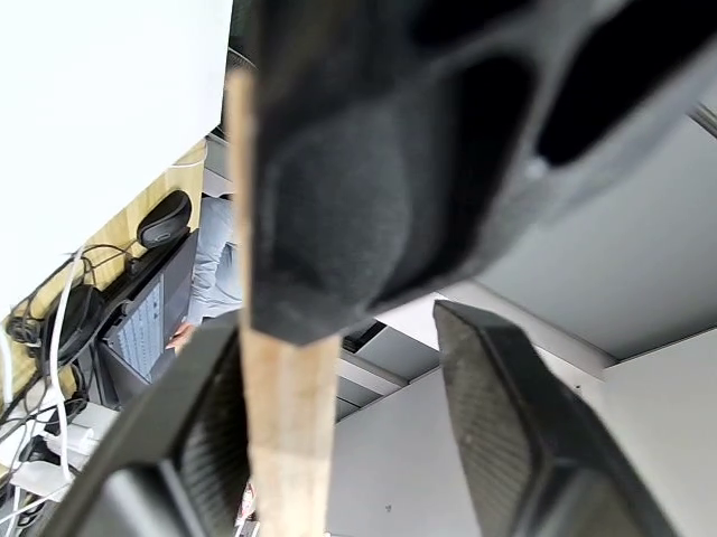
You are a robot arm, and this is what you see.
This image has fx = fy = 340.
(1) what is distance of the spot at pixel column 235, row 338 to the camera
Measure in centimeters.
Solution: Around 7.2 cm.
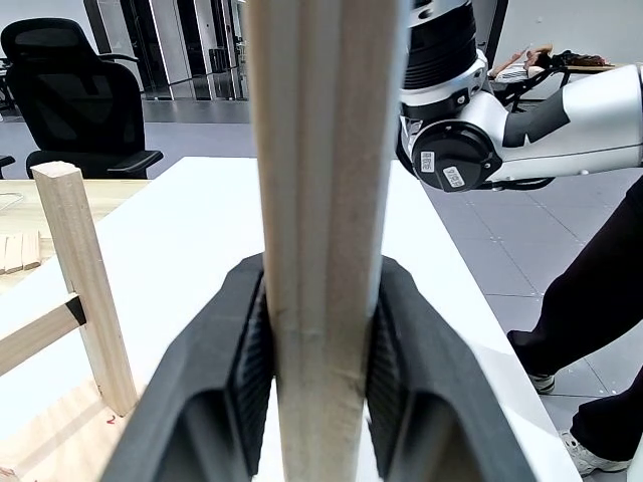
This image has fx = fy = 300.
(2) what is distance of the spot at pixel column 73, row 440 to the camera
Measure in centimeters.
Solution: Around 26.5 cm.
